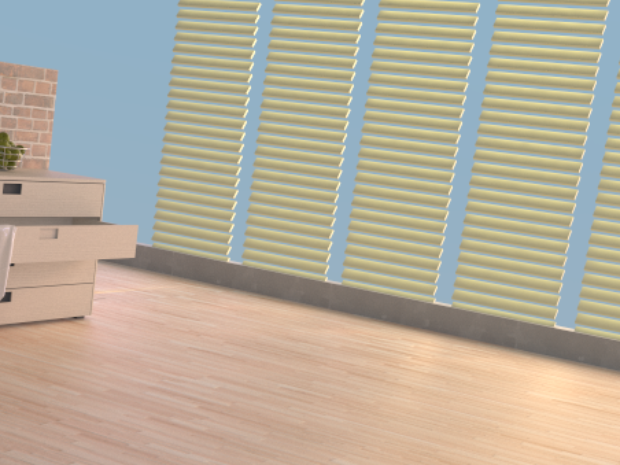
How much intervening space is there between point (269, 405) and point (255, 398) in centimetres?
9

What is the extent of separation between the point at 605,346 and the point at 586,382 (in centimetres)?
49

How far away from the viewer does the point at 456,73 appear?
6201 millimetres

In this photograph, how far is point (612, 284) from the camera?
19.1 feet

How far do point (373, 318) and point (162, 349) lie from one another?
1813mm

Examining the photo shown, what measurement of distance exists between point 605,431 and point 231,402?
4.52ft

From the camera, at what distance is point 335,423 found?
13.0 ft

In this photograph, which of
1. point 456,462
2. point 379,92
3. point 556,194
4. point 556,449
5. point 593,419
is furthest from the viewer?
point 379,92

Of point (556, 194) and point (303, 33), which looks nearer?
point (556, 194)

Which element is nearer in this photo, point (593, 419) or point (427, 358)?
point (593, 419)

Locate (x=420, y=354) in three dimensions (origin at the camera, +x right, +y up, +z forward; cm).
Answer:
(50, -55, 549)

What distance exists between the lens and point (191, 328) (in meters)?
5.38

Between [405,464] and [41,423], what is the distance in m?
1.08

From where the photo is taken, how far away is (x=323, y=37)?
657 cm

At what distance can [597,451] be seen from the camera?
13.4 feet

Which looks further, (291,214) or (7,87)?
(291,214)

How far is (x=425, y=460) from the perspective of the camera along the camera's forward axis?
366 cm

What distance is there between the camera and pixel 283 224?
6.71 metres

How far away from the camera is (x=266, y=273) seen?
6722 mm

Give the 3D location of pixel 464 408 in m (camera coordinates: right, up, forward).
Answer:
(0.57, -0.65, 4.48)

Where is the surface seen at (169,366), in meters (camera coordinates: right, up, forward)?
(-0.53, -0.50, 4.50)

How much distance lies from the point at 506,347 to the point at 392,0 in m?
1.87

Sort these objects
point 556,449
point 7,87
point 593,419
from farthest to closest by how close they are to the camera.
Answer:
point 7,87 > point 593,419 > point 556,449
